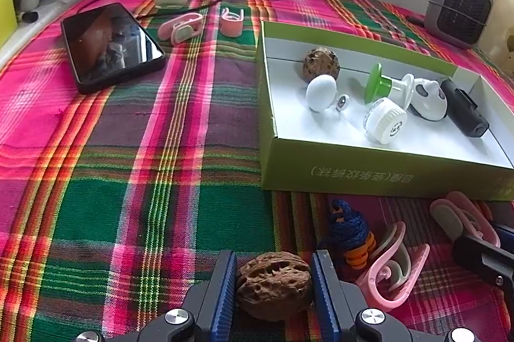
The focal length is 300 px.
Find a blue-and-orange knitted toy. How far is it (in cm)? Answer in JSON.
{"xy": [350, 235], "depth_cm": 12.5}
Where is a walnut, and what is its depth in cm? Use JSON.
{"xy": [274, 288], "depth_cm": 10.1}
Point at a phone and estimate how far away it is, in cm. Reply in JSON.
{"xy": [108, 48], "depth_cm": 20.8}
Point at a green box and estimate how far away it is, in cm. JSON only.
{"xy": [310, 151], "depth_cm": 13.2}
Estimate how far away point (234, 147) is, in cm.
16.9
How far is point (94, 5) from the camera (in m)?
0.307
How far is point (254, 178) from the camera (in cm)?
15.9
